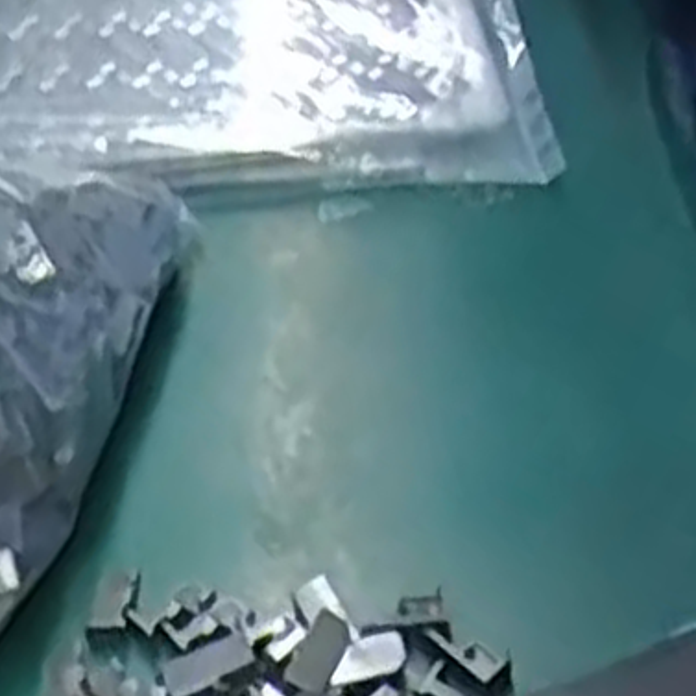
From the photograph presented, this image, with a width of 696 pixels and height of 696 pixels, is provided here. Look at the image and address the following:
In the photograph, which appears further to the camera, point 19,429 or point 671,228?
point 671,228

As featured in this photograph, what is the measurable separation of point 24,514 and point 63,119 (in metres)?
0.173

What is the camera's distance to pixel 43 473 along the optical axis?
0.341 meters

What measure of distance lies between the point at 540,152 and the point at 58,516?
0.195m

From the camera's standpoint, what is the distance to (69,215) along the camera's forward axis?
390mm

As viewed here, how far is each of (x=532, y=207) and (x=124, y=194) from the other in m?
0.127

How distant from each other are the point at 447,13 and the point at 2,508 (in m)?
0.259

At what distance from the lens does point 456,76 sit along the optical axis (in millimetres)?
466

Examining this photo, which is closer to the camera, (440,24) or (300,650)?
(300,650)

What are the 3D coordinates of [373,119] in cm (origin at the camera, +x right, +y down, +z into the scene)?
(0.8, -7.5, 45.2)

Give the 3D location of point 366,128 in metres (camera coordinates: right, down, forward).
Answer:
(0.006, -0.072, 0.450)

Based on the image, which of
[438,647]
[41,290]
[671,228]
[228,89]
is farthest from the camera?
[228,89]

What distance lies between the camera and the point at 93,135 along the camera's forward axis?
0.453 m

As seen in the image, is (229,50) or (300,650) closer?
(300,650)

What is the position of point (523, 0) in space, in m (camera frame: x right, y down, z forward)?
(0.064, -0.127, 0.504)

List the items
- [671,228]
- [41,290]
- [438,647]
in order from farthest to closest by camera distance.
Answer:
[671,228], [41,290], [438,647]

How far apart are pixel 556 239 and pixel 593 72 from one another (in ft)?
0.270

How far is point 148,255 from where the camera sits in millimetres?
401

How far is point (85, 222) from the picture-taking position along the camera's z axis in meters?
0.391

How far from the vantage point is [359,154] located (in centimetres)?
44.6

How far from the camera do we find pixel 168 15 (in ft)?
1.654

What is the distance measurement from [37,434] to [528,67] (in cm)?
22.2

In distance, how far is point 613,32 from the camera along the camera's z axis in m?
0.515
